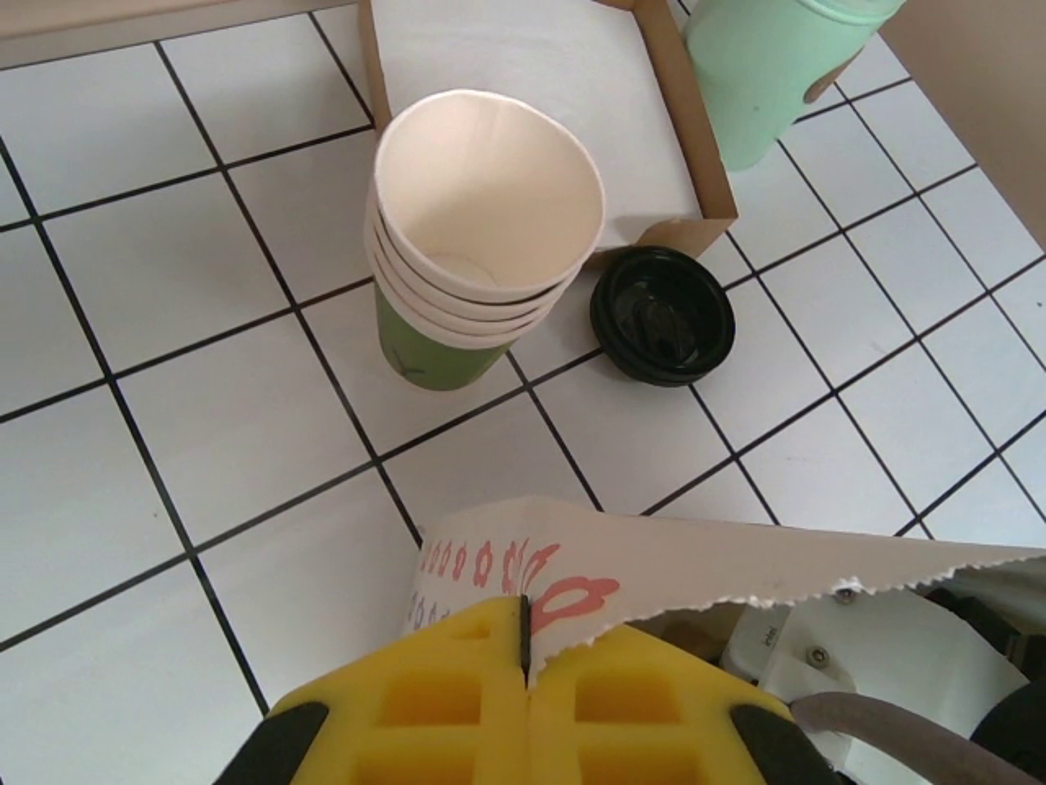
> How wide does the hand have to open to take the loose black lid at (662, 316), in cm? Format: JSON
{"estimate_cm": 8.9}
